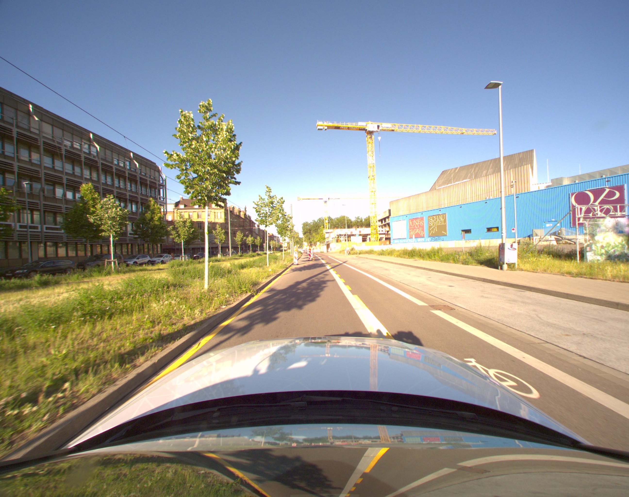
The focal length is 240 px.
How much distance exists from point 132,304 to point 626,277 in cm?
1371

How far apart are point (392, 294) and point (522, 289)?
12.9 ft

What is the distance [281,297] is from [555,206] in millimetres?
41861

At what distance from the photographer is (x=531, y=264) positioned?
10502mm

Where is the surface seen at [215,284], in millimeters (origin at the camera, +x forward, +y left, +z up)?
(8060, 3551, -1263)

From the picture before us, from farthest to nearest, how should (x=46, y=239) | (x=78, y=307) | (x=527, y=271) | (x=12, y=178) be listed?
(x=46, y=239) → (x=12, y=178) → (x=527, y=271) → (x=78, y=307)

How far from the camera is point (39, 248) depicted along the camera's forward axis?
99.9 ft

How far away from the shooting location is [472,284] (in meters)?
8.65

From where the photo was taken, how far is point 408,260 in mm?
19504

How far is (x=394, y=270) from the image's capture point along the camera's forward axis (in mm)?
14313

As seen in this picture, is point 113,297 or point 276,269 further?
point 276,269

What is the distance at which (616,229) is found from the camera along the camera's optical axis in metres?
10.8

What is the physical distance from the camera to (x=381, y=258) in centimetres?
2538

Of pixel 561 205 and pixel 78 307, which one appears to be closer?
pixel 78 307

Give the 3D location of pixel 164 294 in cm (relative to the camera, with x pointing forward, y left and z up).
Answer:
(709, 465, -140)

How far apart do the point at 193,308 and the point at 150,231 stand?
4163cm

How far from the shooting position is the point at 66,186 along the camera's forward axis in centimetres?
3414

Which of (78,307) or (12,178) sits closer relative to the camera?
(78,307)

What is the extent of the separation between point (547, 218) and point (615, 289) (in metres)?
36.0

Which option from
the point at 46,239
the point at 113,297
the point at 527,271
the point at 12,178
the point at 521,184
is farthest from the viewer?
the point at 521,184

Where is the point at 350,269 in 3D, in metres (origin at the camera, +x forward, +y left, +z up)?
(16.52, -2.23, -1.55)

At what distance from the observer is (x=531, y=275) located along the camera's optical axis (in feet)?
29.3

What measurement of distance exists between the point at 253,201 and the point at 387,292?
13.3 metres
